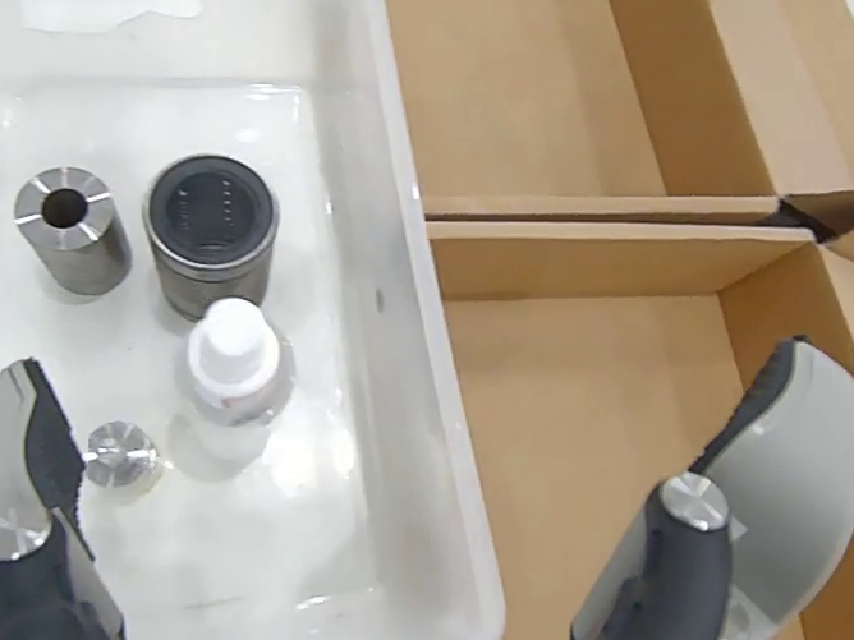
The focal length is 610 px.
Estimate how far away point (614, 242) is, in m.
0.280
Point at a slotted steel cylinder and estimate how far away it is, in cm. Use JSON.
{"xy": [69, 235], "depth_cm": 24.2}
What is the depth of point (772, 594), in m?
0.082
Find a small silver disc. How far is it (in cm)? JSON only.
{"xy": [120, 455], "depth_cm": 22.6}
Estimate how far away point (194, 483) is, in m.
0.272
